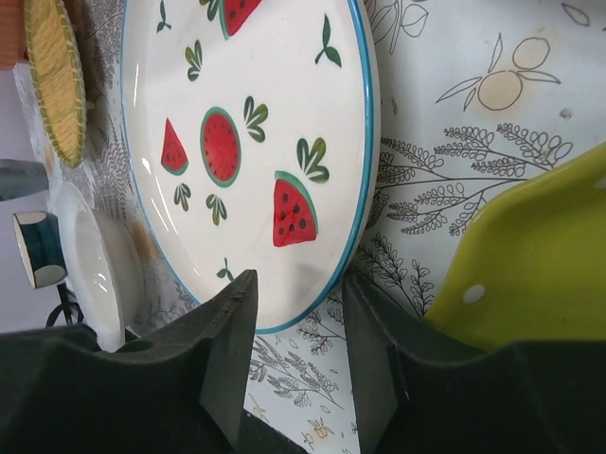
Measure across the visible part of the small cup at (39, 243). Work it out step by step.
Physical size ≈ 10.6 cm
Endpoints: (33, 211), (48, 285)
Size in the image = √((48 - 33)² + (285 - 211)²) = 76 px
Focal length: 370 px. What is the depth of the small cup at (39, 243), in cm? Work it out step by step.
Depth = focal length × physical size / size in the image = 370 × 10.6 / 76 = 51.6 cm
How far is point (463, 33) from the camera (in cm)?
10.7
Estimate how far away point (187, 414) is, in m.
0.06
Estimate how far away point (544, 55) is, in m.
0.09
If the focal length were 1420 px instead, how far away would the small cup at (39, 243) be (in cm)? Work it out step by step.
Depth = focal length × physical size / size in the image = 1420 × 10.6 / 76 = 198.1 cm
